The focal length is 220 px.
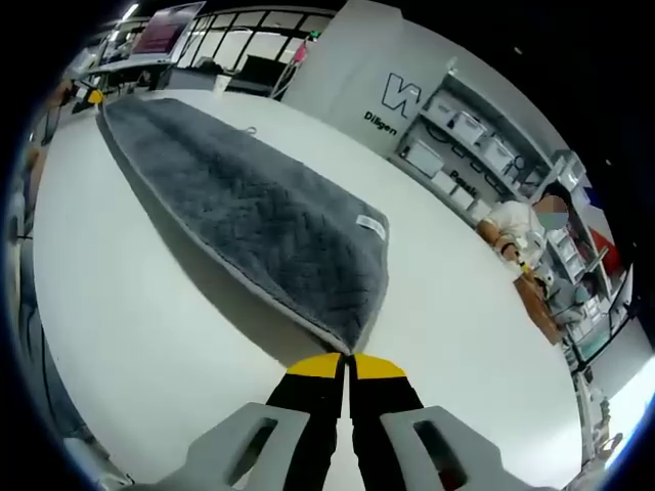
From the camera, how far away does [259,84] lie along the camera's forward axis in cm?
201.9

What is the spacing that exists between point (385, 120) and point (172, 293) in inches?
111.23

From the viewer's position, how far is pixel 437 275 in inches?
13.02

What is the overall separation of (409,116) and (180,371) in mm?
2870

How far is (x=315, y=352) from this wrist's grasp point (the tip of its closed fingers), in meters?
0.032

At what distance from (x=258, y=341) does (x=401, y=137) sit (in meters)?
2.704

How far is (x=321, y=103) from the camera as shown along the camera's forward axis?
2316 millimetres

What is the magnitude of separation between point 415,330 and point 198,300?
0.659 ft

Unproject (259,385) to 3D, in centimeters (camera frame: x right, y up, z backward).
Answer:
(-4.7, -7.8, -10.5)

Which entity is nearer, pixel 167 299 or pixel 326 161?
pixel 167 299

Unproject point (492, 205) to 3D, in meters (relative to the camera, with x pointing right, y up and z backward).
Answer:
(1.999, 0.642, -2.247)

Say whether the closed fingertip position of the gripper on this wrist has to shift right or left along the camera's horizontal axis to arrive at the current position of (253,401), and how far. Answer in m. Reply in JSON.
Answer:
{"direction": "left", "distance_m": 0.060}

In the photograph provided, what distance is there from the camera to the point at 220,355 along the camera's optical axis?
0.346 ft

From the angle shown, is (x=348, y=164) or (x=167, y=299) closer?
(x=167, y=299)

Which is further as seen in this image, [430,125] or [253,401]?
[430,125]

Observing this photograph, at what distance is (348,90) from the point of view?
2.163 metres

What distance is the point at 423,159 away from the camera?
202.0cm

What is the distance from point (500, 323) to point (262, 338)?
461 mm

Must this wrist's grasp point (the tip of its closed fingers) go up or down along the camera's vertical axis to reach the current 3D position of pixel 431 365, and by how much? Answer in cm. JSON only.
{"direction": "down", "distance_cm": 5.5}

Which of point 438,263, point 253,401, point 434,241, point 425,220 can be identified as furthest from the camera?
point 425,220

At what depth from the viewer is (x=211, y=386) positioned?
0.089 meters

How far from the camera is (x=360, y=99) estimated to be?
7.234ft

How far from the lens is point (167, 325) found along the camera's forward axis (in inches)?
3.80

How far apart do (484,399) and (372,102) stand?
9.528 feet

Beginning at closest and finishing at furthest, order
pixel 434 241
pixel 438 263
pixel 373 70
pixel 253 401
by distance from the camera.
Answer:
pixel 253 401 → pixel 438 263 → pixel 434 241 → pixel 373 70

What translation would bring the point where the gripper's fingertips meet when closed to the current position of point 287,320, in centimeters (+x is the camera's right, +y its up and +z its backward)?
(-4.9, 0.7, -2.1)

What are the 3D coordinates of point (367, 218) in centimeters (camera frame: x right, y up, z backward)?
(4.3, 5.4, -31.9)
